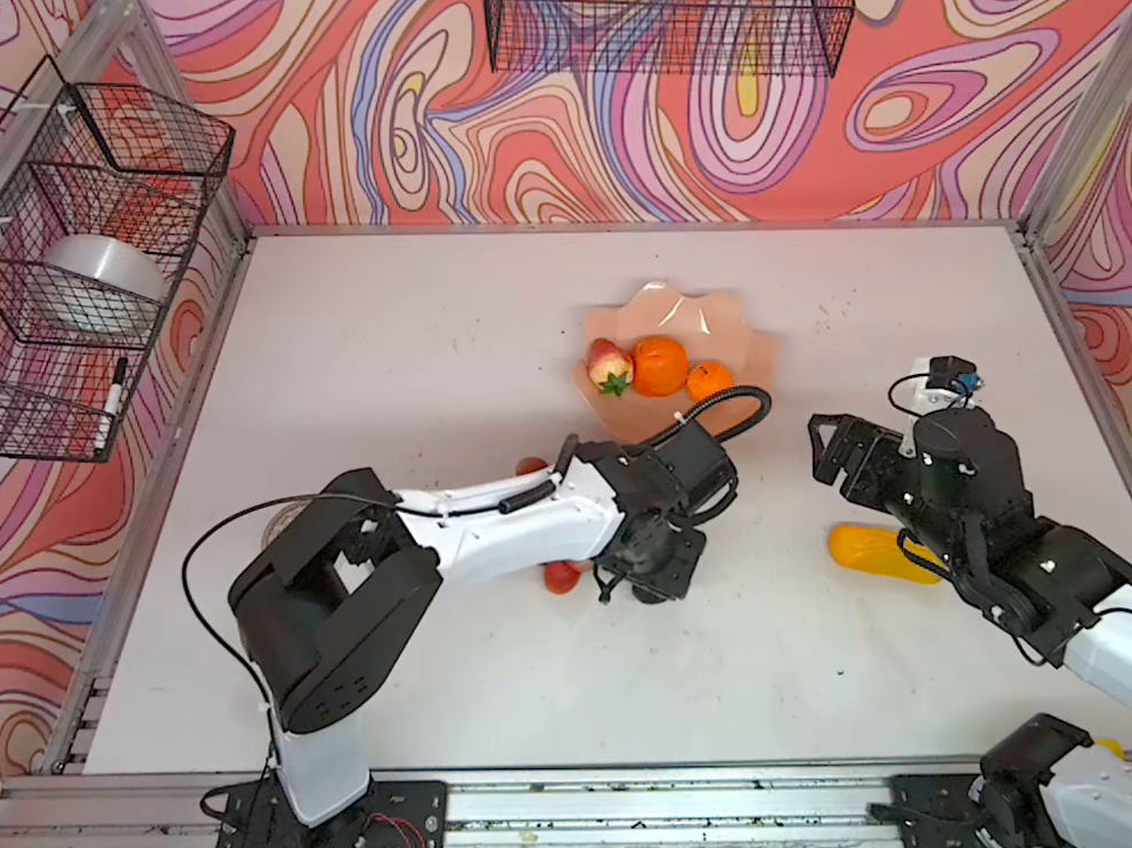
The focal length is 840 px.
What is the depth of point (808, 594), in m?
0.892
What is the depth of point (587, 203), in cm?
125.2
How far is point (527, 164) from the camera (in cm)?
120.1
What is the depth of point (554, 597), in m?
0.874
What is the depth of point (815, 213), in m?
1.278
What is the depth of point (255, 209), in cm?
124.6
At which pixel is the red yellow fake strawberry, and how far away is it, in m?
(608, 366), 0.987 m
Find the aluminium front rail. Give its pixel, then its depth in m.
(738, 825), 0.759 m
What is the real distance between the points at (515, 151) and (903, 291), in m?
0.580
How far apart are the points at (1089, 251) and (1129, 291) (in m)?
0.107
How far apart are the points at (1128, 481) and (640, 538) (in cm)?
69.6
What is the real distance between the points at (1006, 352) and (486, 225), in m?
0.752
